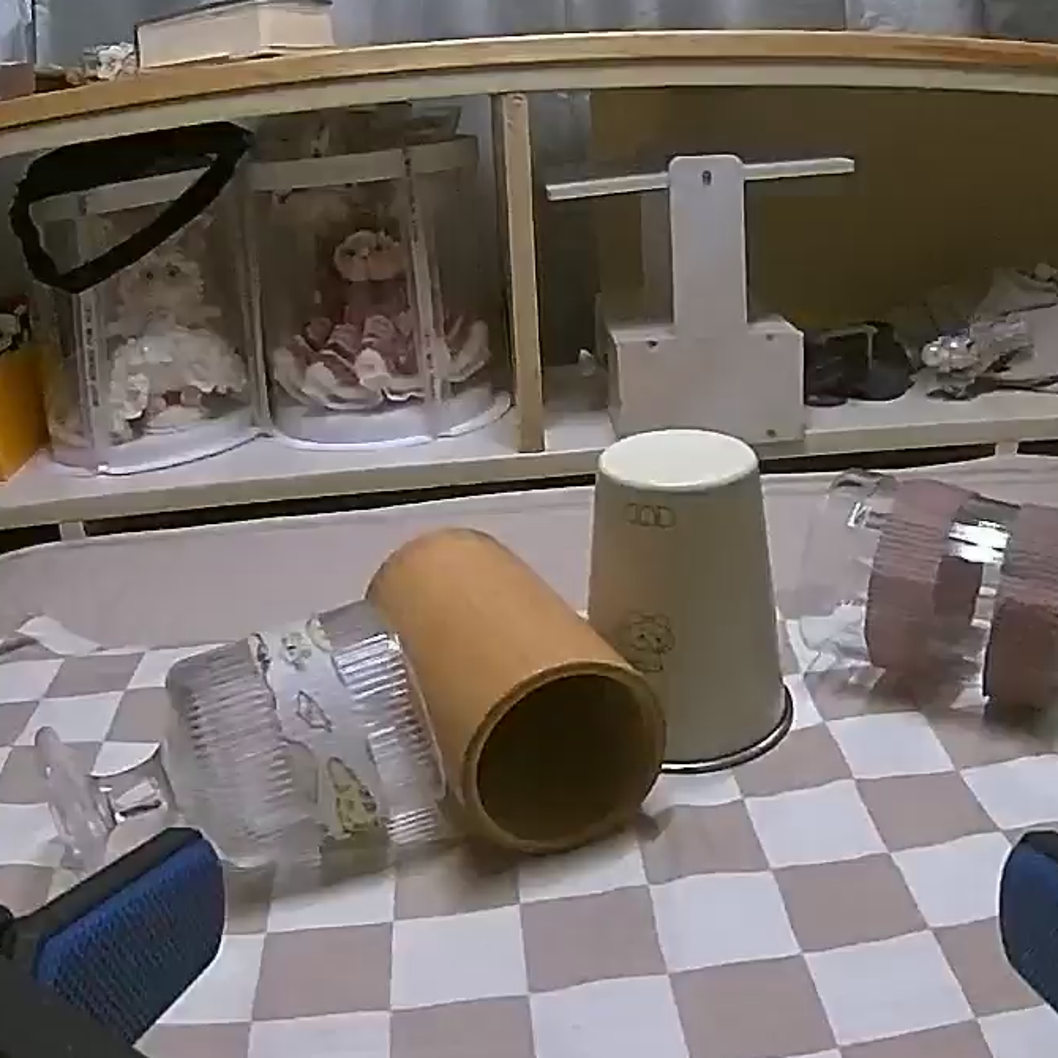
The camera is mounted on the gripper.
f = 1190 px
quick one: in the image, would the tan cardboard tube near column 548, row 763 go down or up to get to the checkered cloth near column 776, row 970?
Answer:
down
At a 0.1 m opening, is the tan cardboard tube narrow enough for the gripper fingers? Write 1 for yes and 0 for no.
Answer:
1
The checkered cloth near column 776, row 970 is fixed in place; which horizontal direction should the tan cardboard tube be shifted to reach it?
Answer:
right
